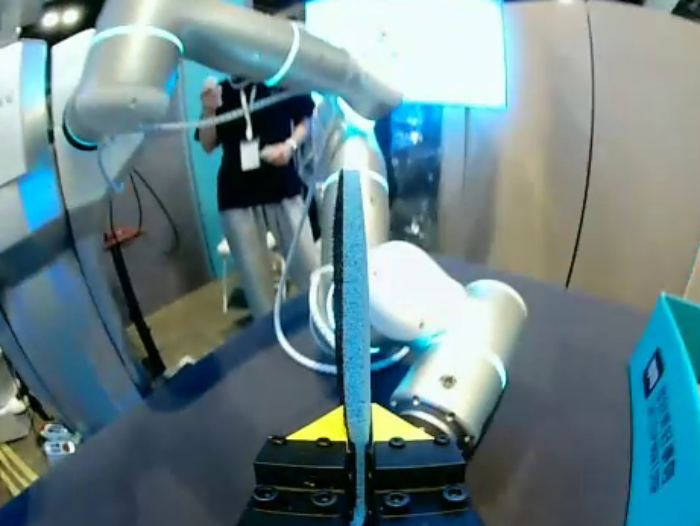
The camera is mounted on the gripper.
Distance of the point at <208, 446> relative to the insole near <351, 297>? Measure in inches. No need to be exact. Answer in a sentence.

distance from the insole near <351, 297> to the point at <208, 446> is roughly 14 in

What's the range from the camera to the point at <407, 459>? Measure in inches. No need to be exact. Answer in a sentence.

The point at <407, 459> appears at a camera distance of 3 in.

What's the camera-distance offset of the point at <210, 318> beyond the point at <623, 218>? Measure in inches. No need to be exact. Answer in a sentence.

The distance from the camera to the point at <210, 318> exceeds that to the point at <623, 218> by 34 in.

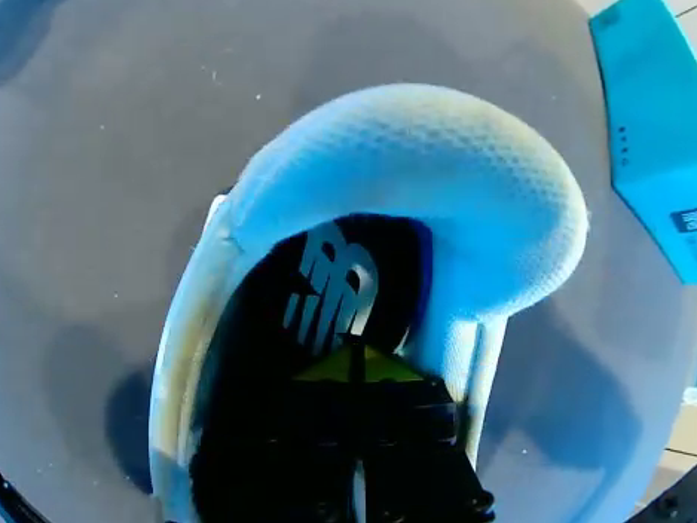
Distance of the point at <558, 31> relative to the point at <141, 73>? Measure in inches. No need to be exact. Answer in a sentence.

distance from the point at <141, 73> to the point at <558, 31> is roughly 15 in

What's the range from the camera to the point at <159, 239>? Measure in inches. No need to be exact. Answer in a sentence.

The point at <159, 239> appears at a camera distance of 5 in.

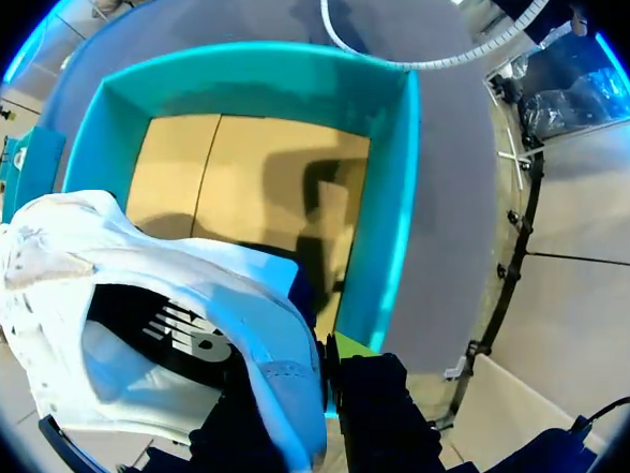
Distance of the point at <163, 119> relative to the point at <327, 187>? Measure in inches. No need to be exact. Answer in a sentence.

distance from the point at <327, 187> to the point at <163, 119> is roughly 12 in

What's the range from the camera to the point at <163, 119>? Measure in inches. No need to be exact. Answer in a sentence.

The point at <163, 119> appears at a camera distance of 11 in.

